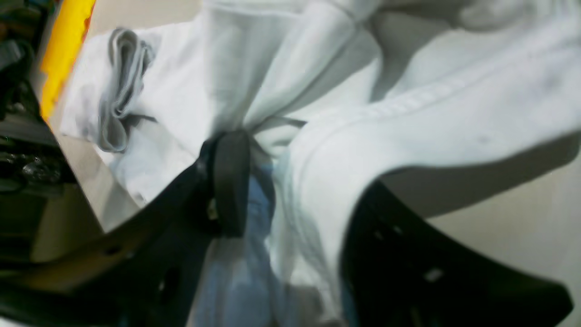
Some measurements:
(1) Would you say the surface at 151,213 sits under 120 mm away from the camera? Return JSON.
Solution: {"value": true}
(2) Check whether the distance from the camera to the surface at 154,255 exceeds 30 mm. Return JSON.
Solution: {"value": true}
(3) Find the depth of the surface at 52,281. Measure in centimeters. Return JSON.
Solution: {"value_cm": 4.4}
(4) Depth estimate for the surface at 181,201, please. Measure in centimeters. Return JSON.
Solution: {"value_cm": 7.2}
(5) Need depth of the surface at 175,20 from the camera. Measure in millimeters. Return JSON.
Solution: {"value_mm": 228}
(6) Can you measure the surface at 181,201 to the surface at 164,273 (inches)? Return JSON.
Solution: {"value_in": 0.8}
